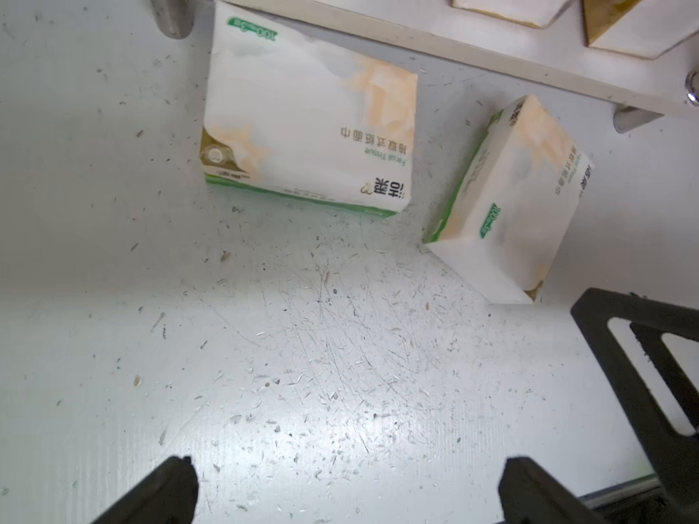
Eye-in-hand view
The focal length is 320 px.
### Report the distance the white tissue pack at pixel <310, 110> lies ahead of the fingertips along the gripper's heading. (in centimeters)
15.6 centimeters

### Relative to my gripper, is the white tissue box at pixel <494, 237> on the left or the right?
right

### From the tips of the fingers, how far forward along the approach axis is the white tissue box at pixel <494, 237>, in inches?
6.6 inches

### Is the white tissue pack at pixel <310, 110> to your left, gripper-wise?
yes

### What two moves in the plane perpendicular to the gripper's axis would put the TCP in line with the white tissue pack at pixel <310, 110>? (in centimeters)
2.3 centimeters to the left, 9.0 centimeters up

